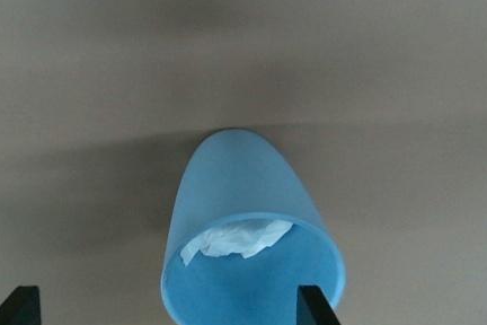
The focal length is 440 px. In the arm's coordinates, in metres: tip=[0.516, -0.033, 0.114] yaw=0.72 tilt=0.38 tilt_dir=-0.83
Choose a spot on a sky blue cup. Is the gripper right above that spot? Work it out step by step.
Sky blue cup: pixel (232, 300)
Going straight down, the gripper lands at: (172, 250)
Error right in the picture ≈ 0.029 m
Error up in the picture ≈ -0.052 m
Picture right, in the arm's axes = (cos(yaw), sin(yaw)) = (cos(0.72), sin(0.72)) = (0.752, 0.659)
Picture up, in the arm's axes = (-sin(yaw), cos(yaw)) = (-0.659, 0.752)
Move = error right · picture right + error up · picture up = 0.029 · (0.752, 0.659) + (-0.052) · (-0.659, 0.752) = (0.056, -0.020) m
Goal = tip + move = (0.516, -0.033) + (0.056, -0.020) = (0.572, -0.053) m
Length of the move = √(0.056² + (-0.020)²) = 0.059 m
Lined up (within 0.02 m)? 0.059 ≥ 0.02, so no
